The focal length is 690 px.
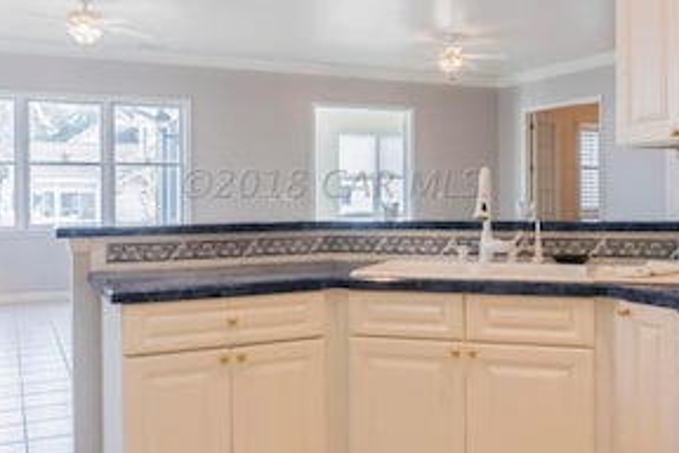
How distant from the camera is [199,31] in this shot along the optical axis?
259 inches

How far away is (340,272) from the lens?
2551mm

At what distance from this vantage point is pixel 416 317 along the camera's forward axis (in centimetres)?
235

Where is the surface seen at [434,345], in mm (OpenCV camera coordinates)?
(316, 389, 2333)

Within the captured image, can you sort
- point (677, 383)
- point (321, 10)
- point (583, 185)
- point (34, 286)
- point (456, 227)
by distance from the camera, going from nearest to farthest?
point (677, 383), point (456, 227), point (321, 10), point (34, 286), point (583, 185)

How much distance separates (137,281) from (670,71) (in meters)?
1.92

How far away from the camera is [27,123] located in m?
7.24

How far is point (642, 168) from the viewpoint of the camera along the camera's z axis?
24.9 feet

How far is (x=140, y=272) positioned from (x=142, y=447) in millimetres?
658

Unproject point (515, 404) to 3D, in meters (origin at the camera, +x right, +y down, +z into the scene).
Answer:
(0.56, 0.57, 2.28)

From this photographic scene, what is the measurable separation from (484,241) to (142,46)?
5.63 metres

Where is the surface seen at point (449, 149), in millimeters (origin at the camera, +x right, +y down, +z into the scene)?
(1509, -1072, 9535)

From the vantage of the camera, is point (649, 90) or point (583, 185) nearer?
point (649, 90)

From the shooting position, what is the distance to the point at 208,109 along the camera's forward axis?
26.2ft

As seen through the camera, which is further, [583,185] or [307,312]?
[583,185]

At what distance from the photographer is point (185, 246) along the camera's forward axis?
271 cm

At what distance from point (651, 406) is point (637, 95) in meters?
1.05

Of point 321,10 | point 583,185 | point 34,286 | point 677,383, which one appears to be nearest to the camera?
point 677,383

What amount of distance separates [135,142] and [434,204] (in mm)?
4086

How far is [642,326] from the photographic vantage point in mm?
2098

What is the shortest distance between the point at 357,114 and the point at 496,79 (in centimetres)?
203

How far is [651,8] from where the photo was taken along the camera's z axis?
2327 mm

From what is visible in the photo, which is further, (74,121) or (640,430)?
(74,121)
